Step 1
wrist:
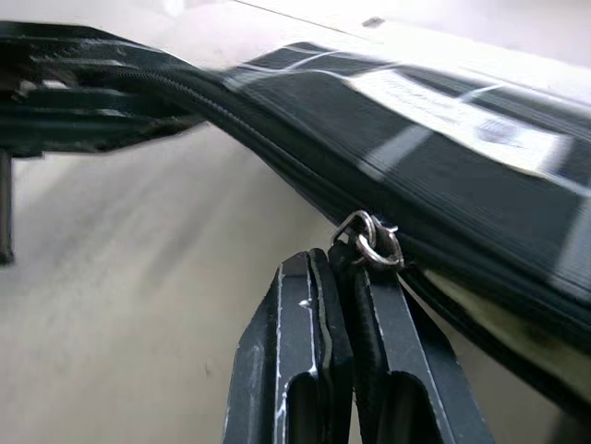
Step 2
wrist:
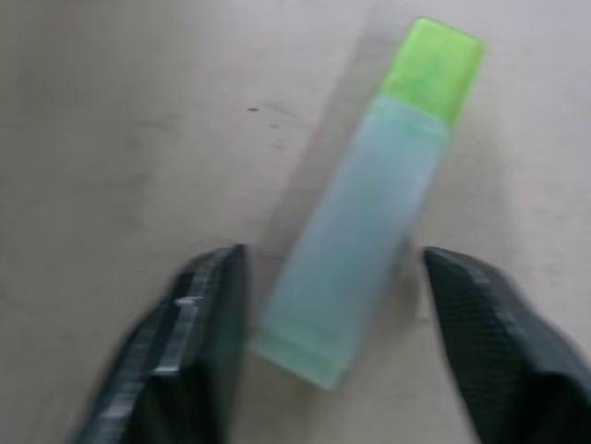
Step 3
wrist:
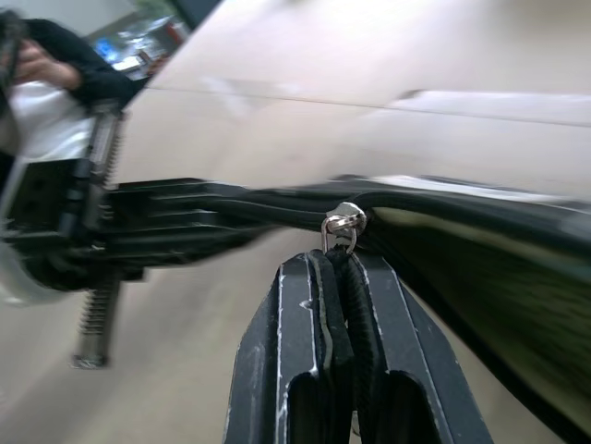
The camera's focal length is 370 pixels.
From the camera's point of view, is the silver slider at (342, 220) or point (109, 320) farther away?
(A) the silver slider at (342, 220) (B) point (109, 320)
B
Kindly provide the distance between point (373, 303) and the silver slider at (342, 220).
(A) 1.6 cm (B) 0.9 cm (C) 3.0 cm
C
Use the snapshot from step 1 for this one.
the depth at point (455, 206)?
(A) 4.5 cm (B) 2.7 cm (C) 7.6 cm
C
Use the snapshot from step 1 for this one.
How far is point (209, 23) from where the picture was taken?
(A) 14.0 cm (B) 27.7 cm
B
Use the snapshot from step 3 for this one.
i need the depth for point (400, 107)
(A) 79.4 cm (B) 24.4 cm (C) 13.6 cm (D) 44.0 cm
B
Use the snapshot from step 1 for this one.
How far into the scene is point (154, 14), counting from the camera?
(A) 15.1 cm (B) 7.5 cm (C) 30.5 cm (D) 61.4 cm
C
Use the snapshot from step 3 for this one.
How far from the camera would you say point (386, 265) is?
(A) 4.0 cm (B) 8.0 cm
B
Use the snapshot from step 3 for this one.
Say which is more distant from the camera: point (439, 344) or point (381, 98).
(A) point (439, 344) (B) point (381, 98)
B
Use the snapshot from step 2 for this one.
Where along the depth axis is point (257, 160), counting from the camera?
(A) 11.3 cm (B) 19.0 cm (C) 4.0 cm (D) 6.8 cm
A
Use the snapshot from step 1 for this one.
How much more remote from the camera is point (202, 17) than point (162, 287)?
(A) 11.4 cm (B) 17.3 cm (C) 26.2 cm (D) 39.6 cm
A
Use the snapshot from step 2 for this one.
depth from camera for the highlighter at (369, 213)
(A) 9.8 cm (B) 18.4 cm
A
